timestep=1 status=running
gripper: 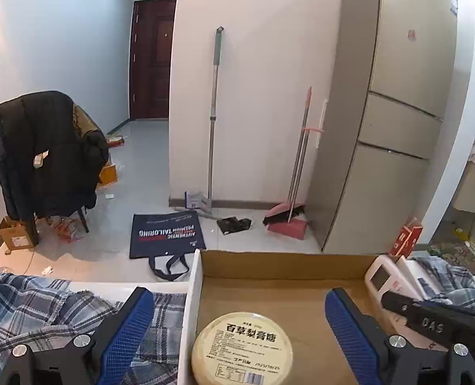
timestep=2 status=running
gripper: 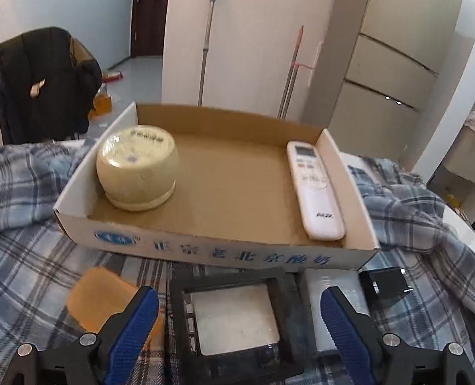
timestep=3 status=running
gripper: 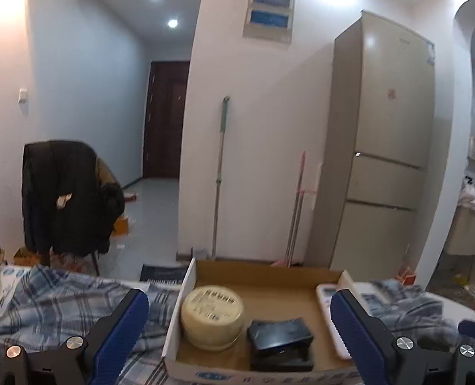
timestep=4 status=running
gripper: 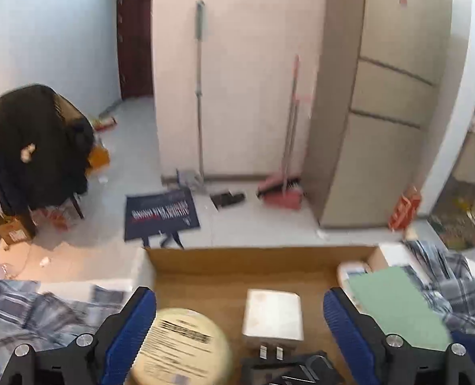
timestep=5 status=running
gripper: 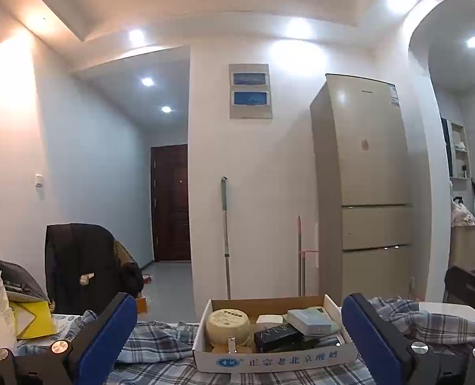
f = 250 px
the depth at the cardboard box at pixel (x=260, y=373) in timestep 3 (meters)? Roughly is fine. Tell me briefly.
Maybe 0.2 m.

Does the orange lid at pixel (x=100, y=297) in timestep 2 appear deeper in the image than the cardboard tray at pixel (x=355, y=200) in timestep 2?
no

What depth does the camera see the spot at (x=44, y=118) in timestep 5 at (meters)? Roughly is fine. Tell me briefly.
It's 1.6 m away.

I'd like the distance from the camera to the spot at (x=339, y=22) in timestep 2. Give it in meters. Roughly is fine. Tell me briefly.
It's about 1.0 m away.

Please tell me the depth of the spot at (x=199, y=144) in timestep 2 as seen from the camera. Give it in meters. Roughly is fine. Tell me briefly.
It's about 0.3 m away.

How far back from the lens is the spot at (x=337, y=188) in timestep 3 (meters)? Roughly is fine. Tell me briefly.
1.3 m from the camera.

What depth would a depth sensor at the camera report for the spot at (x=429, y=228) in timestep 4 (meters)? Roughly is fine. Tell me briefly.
Close to 1.4 m.

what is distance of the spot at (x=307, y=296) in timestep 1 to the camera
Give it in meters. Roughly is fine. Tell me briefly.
The spot at (x=307, y=296) in timestep 1 sits about 0.2 m away.

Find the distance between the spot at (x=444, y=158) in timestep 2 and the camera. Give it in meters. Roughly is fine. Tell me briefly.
I'd say 1.3 m.

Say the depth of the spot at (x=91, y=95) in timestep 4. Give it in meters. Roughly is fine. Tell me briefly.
That's 2.6 m.

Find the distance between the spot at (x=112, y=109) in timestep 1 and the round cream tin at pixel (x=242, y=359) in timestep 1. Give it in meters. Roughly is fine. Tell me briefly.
It's about 3.7 m.

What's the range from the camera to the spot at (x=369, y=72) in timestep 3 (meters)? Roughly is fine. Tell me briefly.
Close to 1.0 m.

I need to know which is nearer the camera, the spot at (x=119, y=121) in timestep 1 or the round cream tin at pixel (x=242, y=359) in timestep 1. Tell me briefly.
I'd say the round cream tin at pixel (x=242, y=359) in timestep 1.

